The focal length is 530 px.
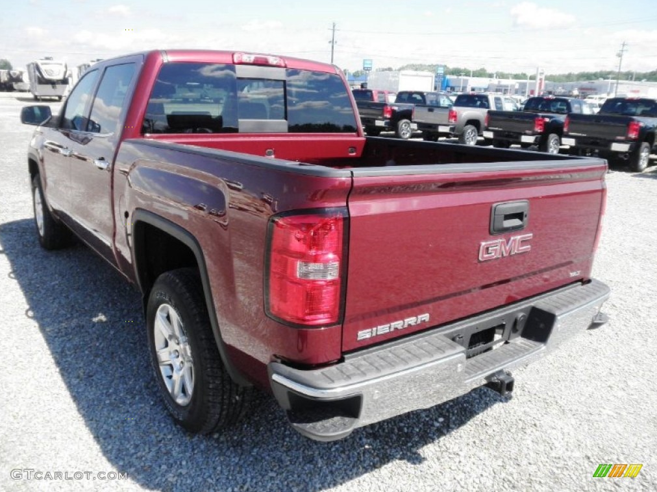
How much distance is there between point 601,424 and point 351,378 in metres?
1.92

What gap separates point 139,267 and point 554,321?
2320mm

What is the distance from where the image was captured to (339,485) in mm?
2528

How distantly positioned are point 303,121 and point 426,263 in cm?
220

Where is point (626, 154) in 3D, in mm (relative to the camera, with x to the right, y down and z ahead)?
(7989, -2452, 14282)

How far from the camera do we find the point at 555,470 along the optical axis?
2.68 metres

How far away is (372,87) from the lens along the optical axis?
5962 centimetres

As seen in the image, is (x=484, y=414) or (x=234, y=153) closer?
(x=234, y=153)

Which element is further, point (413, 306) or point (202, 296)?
point (202, 296)

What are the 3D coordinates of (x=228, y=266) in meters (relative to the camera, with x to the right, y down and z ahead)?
(-0.42, 0.08, 2.24)

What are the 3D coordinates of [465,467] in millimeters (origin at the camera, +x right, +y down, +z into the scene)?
(685, 1109, 2671)

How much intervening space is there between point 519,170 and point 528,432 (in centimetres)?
151

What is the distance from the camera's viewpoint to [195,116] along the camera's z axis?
3.53 m

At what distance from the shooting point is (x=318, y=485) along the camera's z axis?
2.52 meters

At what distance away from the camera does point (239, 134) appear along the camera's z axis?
3.74 metres

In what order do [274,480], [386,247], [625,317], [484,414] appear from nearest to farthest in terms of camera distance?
[386,247] < [274,480] < [484,414] < [625,317]

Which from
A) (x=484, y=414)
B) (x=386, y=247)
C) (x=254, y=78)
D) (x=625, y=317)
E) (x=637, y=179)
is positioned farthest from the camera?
(x=637, y=179)

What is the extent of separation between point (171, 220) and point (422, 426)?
5.83 ft

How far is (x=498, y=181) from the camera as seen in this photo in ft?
7.77

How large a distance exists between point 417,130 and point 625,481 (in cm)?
1695

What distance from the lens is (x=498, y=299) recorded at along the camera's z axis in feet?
8.58

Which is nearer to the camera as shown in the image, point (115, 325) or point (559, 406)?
point (559, 406)

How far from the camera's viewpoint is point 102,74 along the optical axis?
158 inches
